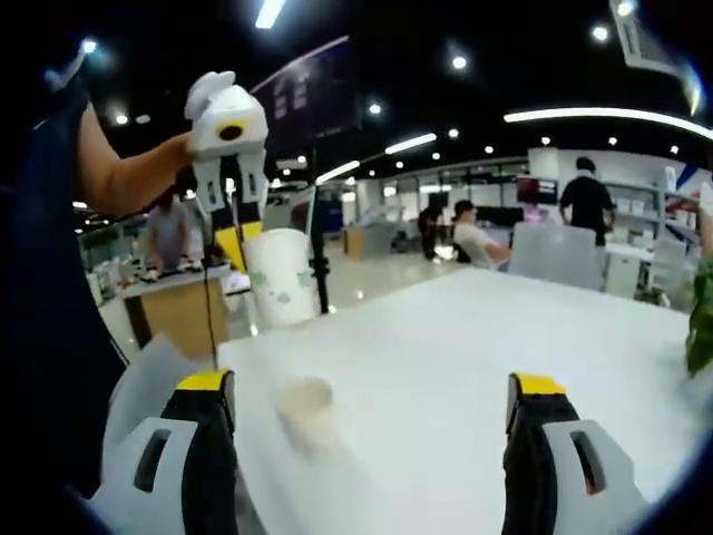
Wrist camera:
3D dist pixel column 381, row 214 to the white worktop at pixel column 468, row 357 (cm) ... 537
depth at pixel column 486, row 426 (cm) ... 26
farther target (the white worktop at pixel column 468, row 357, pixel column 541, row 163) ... pixel column 541, row 163
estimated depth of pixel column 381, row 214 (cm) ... 559
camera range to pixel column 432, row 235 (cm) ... 505
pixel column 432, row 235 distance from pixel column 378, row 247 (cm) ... 131
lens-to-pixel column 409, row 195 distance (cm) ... 555
